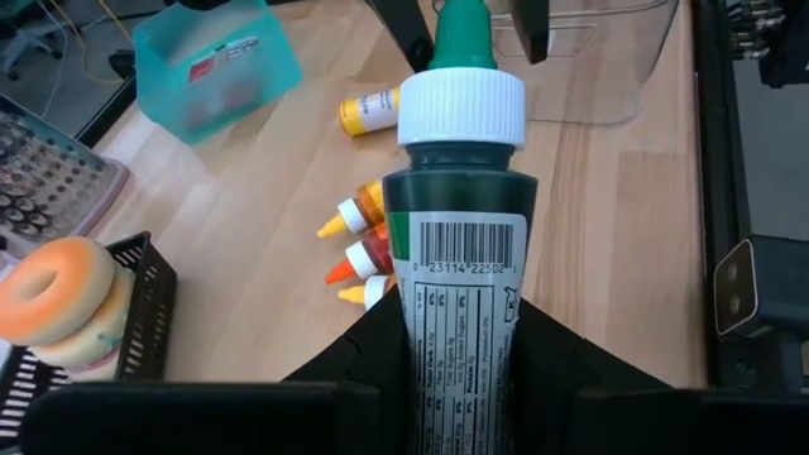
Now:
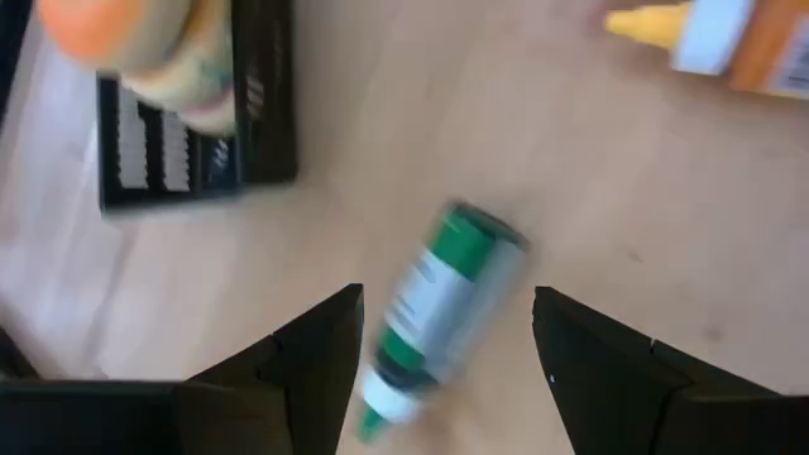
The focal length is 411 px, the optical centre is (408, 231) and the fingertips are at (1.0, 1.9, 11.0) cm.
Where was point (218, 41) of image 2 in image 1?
[116, 318]
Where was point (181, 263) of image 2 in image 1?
out of view
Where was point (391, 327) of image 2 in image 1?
out of view
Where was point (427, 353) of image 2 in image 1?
out of view
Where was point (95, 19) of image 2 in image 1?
[32, 311]
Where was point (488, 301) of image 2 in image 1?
out of view
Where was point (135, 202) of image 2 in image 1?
out of view
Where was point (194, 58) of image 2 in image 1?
[95, 330]
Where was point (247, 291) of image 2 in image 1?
out of view
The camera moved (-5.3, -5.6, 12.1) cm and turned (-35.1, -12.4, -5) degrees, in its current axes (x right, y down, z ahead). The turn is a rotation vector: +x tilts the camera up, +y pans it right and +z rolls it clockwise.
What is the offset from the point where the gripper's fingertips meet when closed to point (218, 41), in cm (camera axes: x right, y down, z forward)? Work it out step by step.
Same point in image 1: (116, 318)
Lens distortion: small
Without the rotation = (116, 318) rotated by (35.1, 12.4, 5) degrees = (224, 38)
Disparity in x = 224 − 218 = 6 px, too small to triangulate
Estimated depth ≈ 19.1 cm
Right of the camera ≈ -9.0 cm
Down from the camera ≈ -9.0 cm
Offset = (right, down, depth) − fingertips = (-9.0, -9.0, 19.1) − (1.0, 1.9, 11.0) = (-10.0, -10.9, 8.1) cm
If I closed now, would that point be between the fingertips? no
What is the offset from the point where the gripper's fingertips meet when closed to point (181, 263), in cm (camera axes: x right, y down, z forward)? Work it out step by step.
Same point in image 1: out of view, so can't triangulate
Estimated depth ≈ 27.8 cm
Right of the camera ≈ -15.5 cm
Down from the camera ≈ 2.2 cm
Offset = (right, down, depth) − fingertips = (-15.5, 2.2, 27.8) − (1.0, 1.9, 11.0) = (-16.5, 0.3, 16.8) cm
If I closed now, would that point be between the fingertips? no
